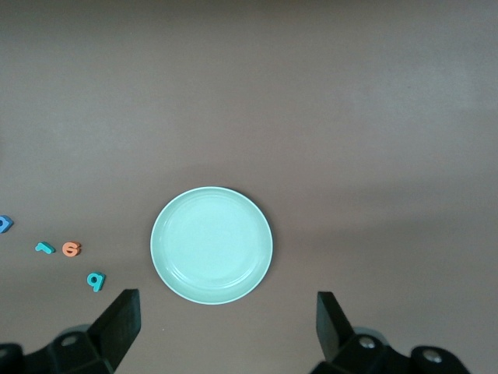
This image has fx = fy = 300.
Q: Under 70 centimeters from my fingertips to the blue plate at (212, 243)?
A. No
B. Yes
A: B
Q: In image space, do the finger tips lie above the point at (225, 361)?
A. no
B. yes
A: B
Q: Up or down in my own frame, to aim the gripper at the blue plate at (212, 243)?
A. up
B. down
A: B
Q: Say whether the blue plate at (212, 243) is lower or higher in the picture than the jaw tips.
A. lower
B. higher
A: B
